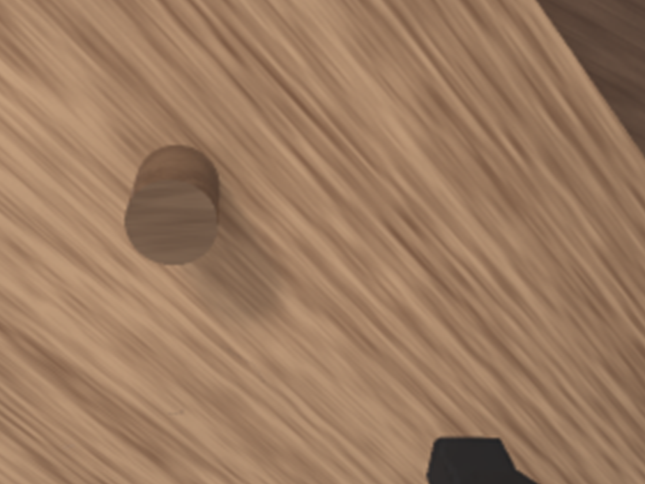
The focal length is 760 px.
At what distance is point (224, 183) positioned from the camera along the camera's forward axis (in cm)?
21.5

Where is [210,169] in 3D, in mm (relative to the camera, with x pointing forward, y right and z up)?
(206, -31, 20)

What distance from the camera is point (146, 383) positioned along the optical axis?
0.797 ft

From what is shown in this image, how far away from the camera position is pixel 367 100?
20.9cm

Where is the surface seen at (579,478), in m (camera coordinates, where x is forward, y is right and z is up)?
(0.278, 0.088, -0.084)

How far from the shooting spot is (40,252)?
0.218m

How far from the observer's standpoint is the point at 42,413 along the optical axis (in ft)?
0.802

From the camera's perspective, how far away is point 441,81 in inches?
8.25

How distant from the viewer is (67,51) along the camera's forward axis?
194mm

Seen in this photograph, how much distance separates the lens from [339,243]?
0.227 metres

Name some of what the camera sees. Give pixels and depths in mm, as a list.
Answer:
- cylinder (173, 206): 189 mm
